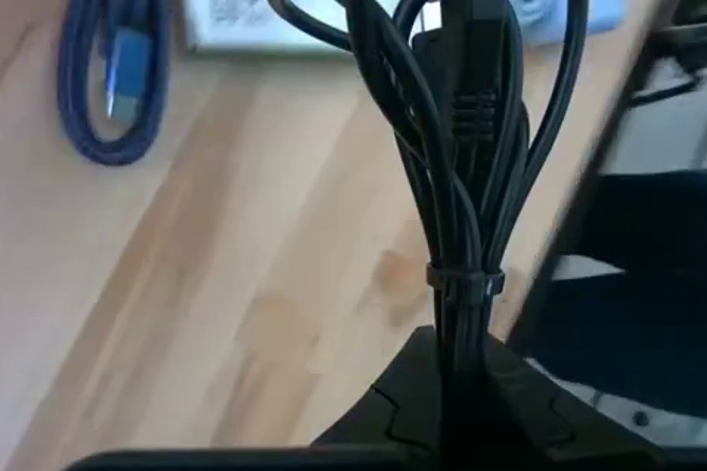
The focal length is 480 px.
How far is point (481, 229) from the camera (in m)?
0.083
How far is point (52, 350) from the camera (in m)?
0.155
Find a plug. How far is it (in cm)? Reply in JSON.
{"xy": [130, 49], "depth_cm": 14.9}
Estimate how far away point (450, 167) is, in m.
0.080
